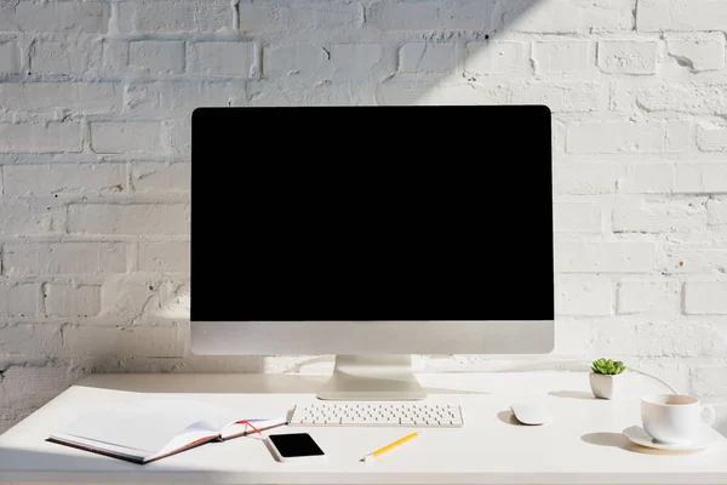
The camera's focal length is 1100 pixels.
1. Estimate depth: the white notebook. In feet, please. Number only.
5.7
2. Hey, how wide's the computer monitor? In feet, please. Number only.
2.1
3. The white notebook length? In feet, please. Number only.
1.2
